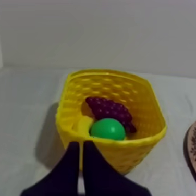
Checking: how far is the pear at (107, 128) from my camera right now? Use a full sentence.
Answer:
The pear at (107, 128) sits 38.2 cm from the camera.
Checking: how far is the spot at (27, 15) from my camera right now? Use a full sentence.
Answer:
The spot at (27, 15) sits 61.1 cm from the camera.
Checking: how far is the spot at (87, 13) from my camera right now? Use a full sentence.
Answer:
The spot at (87, 13) sits 61.2 cm from the camera.
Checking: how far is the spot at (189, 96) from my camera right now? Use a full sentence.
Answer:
The spot at (189, 96) sits 59.4 cm from the camera.
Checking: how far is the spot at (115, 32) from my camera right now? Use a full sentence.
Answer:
The spot at (115, 32) sits 64.3 cm from the camera.
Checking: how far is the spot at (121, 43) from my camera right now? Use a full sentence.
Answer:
The spot at (121, 43) sits 66.3 cm from the camera.
